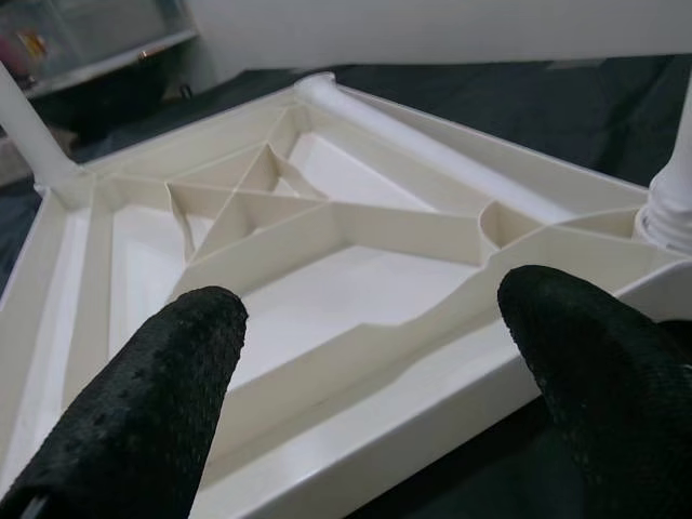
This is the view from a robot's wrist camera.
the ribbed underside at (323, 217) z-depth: 25.2 cm
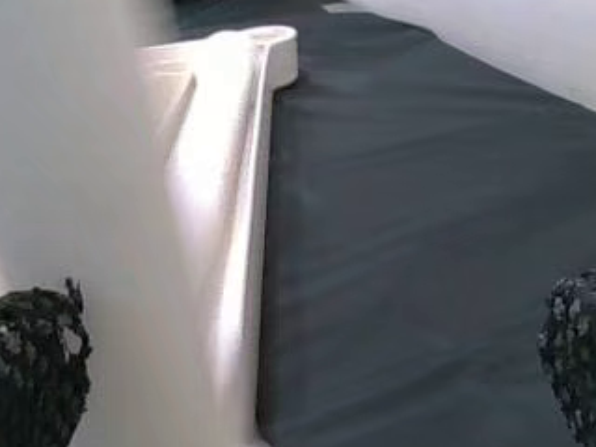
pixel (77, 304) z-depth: 10.3 cm
